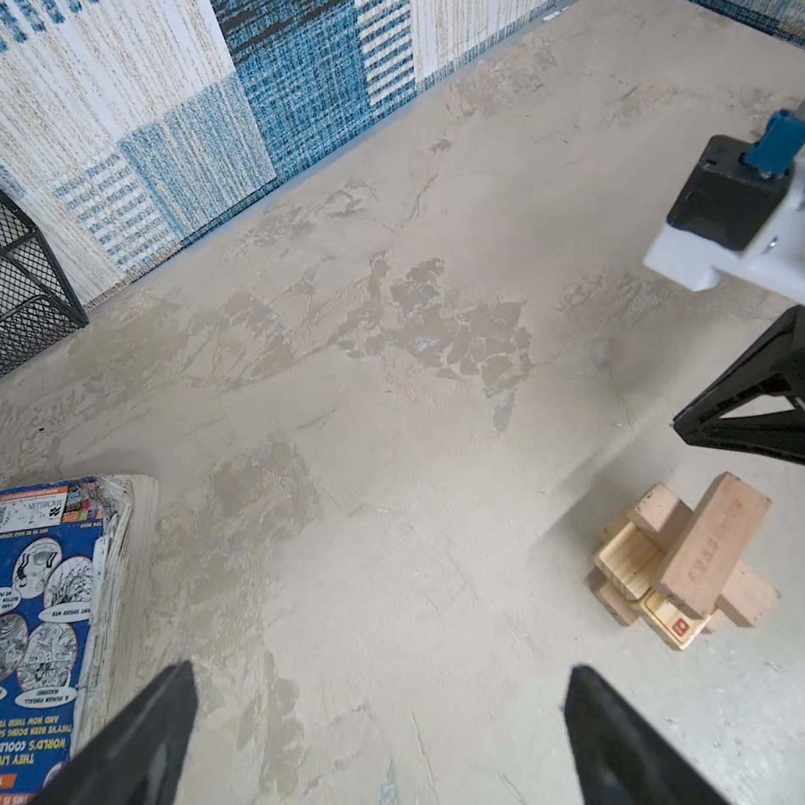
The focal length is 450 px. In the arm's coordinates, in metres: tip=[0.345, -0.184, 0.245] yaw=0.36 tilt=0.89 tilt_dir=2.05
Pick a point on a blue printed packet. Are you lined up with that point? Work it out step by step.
Blue printed packet: pixel (34, 628)
Going straight down, the gripper lands at: (426, 614)
Gap right in the image ~ -0.263 m
Gap up in the image ~ -0.007 m
Image right, in the arm's axes = (cos(yaw), sin(yaw)) = (cos(0.36), sin(0.36)) = (0.936, 0.352)
Image up, in the arm's axes = (-sin(yaw), cos(yaw)) = (-0.352, 0.936)
Move = gap right * image right + gap up * image up = -0.263 * (0.936, 0.352) + (-0.007) * (-0.352, 0.936) = (-0.244, -0.099) m
Target = tip + move = (0.345, -0.184) + (-0.244, -0.099) = (0.101, -0.283) m
Length of the move = sqrt((-0.244)**2 + (-0.099)**2) = 0.263 m
Lined up (within 0.02 m)? 0.263 >= 0.02, so no
